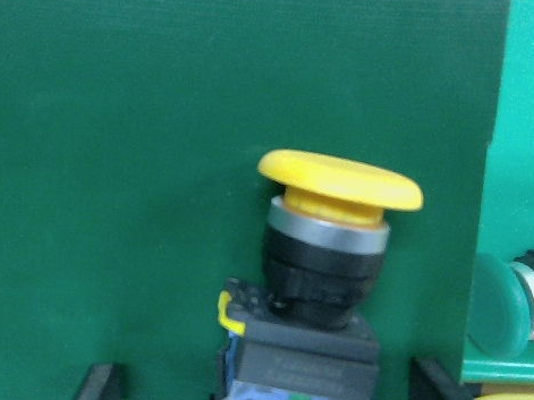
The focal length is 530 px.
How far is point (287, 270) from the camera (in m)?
0.125
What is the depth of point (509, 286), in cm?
18.7
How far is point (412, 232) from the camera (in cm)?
14.5
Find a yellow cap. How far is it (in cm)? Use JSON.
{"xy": [337, 189], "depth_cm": 12.0}
